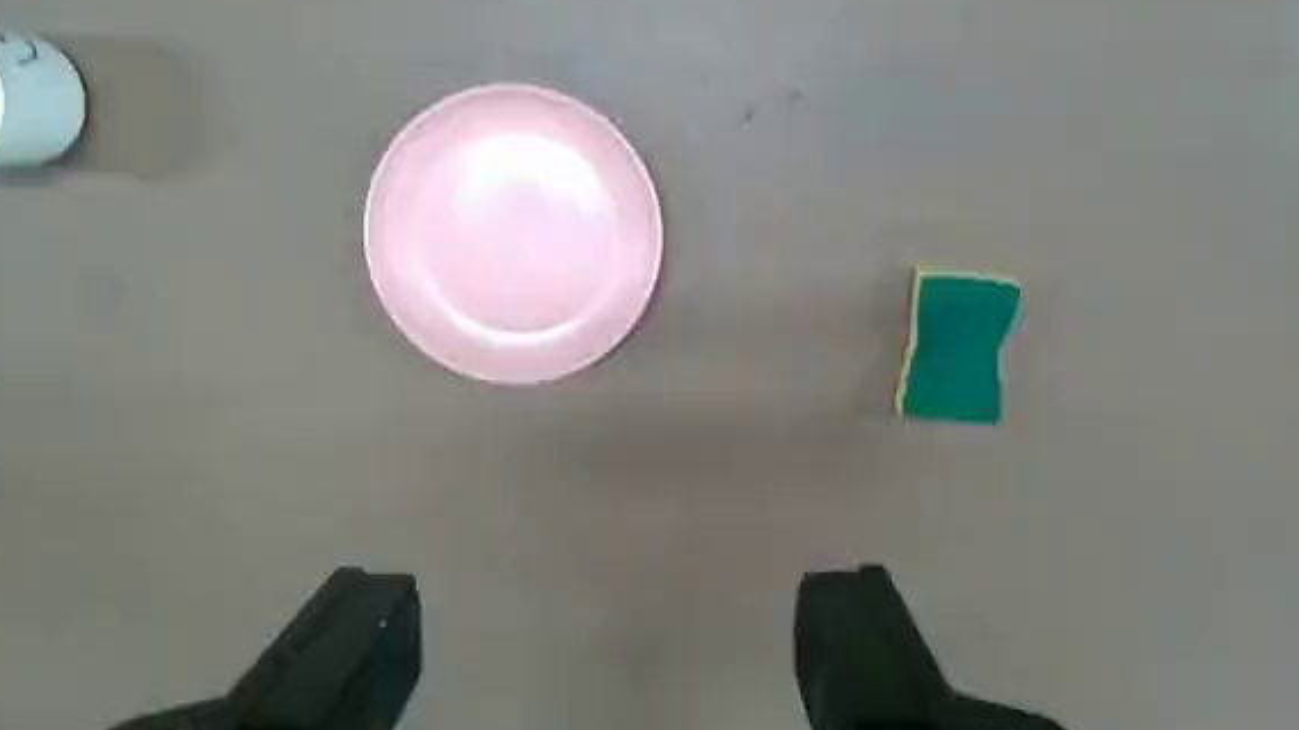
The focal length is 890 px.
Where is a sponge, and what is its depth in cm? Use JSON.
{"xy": [966, 314], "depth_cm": 60.5}
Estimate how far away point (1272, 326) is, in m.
0.62
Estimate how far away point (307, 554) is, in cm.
64.9
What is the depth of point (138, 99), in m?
0.60
